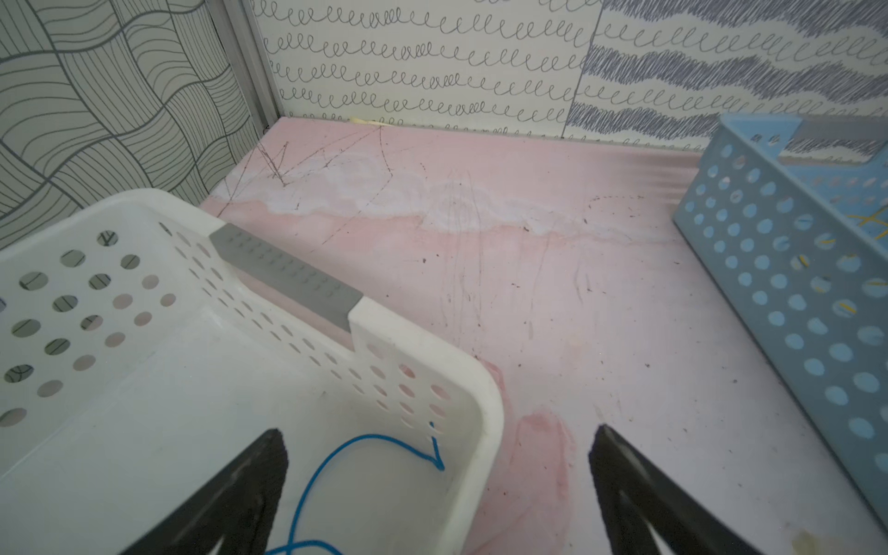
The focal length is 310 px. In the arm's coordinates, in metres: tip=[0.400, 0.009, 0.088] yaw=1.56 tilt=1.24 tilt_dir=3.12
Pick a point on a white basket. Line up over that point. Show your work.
White basket: at (480, 399)
Going straight down, the gripper lands at: (434, 497)
Gap right in the picture ≈ 0.014 m
Gap up in the picture ≈ 0.014 m
Picture right, in the arm's axes = (cos(yaw), sin(yaw)) = (cos(1.56), sin(1.56)) = (0.011, 1.000)
Picture up, in the arm's axes = (-sin(yaw), cos(yaw)) = (-1.000, 0.011)
Move = gap right × picture right + gap up × picture up = 0.014 × (0.011, 1.000) + 0.014 × (-1.000, 0.011) = (-0.014, 0.014) m
New position = tip + move = (0.400, 0.009) + (-0.014, 0.014) = (0.386, 0.023) m
Length of the move = √((-0.014)² + 0.014²) = 0.01980 m
Lined up before the move (within 0.02 m)? 0.01980 < 0.02, so yes
